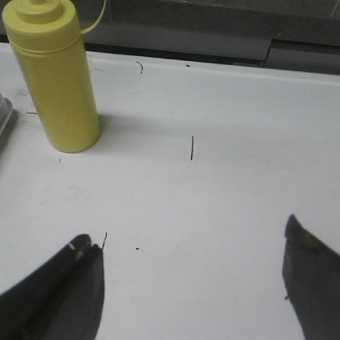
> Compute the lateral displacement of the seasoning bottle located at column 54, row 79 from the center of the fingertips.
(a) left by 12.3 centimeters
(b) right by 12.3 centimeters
a
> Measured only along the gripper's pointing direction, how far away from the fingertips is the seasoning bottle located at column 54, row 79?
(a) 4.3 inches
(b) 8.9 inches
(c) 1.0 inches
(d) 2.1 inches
b
